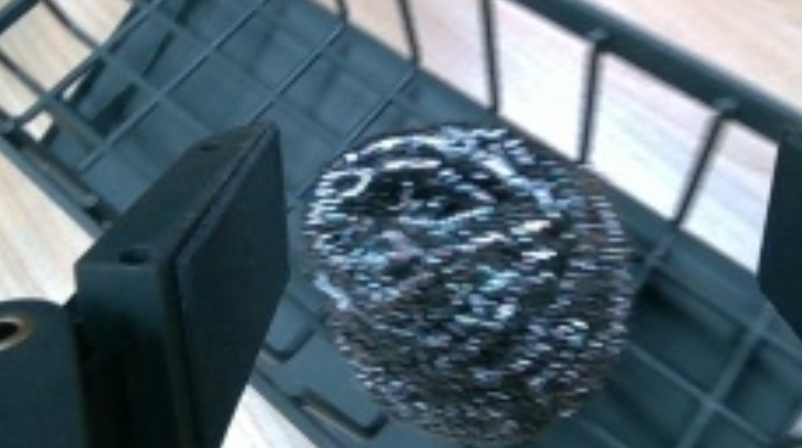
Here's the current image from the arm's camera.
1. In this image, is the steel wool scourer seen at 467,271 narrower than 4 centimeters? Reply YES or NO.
NO.
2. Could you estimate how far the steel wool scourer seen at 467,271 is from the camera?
Roughly 4.9 inches.
